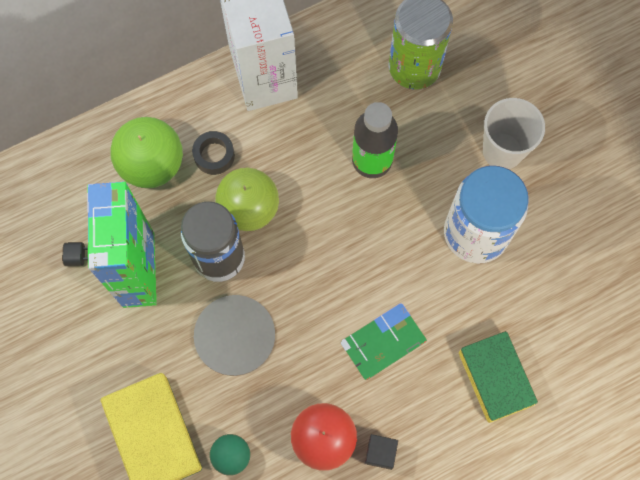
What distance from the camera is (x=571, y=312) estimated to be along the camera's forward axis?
3.702 ft

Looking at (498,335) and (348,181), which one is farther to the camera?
(348,181)

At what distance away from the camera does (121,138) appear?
111.6 cm

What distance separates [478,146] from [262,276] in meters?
0.309

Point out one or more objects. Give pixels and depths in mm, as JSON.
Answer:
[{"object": "ball", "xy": [229, 454], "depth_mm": 1039}, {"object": "box", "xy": [261, 50], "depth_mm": 1066}]

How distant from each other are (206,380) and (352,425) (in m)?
0.180

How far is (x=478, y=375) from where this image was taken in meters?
1.080

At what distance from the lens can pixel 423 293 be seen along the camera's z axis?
3.725 ft

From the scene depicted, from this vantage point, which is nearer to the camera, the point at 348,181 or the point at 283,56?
the point at 283,56

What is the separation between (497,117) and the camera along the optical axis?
114.9 cm

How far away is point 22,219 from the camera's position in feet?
3.815

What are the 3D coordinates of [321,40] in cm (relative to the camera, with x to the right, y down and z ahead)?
(0.2, -25.3, 123.1)

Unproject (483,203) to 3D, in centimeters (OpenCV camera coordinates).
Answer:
(17.3, -3.9, 103.0)

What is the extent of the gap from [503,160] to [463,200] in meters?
0.134

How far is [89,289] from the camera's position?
3.733 feet

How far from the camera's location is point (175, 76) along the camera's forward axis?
1217 millimetres

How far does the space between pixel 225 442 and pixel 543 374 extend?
1.205 ft

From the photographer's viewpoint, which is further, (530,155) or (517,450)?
(530,155)
